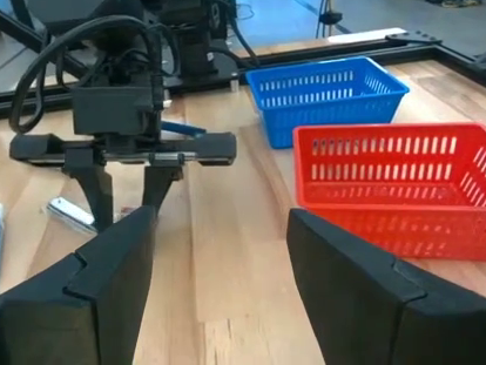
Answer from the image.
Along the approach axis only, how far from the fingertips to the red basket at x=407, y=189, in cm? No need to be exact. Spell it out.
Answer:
twenty-one centimetres
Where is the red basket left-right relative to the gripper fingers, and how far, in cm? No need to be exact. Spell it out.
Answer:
eighteen centimetres to the right
